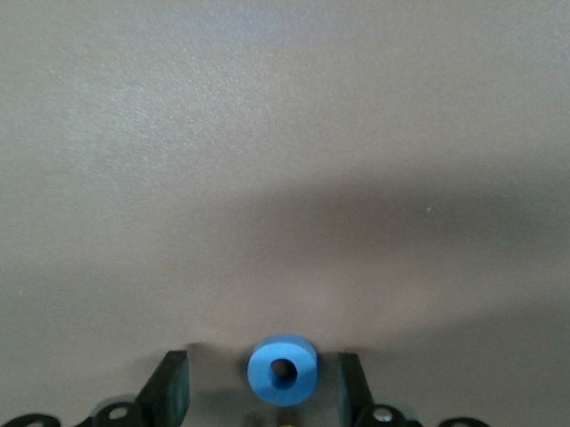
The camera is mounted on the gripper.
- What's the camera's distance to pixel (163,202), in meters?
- Seen from the camera, pixel (163,202) lies at a depth of 0.156 meters.
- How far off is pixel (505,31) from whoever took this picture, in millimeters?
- From the viewpoint of this photo, pixel (505,31) is 139 millimeters away.
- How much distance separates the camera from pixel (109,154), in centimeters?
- The z-distance from the camera to pixel (109,154) is 15.6 centimeters.
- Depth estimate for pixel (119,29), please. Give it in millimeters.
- The camera is separated from pixel (119,29) by 151 millimeters.
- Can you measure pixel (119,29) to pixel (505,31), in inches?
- Pixel (505,31) lies at a distance from pixel (119,29) of about 5.1 inches.
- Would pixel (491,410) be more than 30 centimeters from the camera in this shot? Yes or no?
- No.
